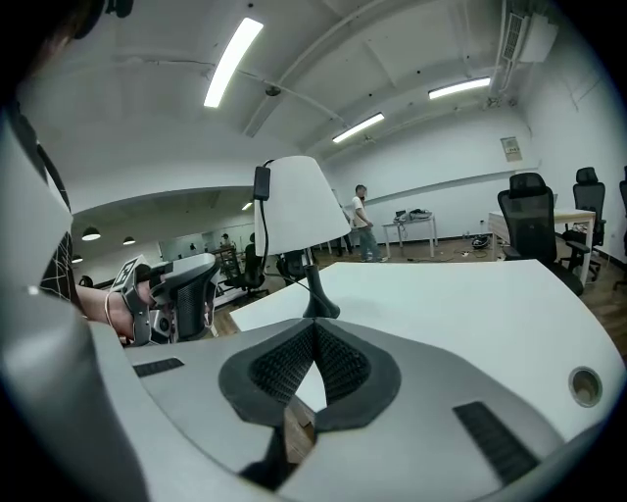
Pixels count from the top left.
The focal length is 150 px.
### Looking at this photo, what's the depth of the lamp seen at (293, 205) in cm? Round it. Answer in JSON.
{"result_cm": 24}

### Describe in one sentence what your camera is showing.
A fisheye view of a bright, white-walled room with a gripper in front of a lamp on a white table, with office chairs, more tables and a person in the background.

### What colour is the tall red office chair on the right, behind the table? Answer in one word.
Black

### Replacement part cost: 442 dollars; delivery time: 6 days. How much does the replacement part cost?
442 dollars

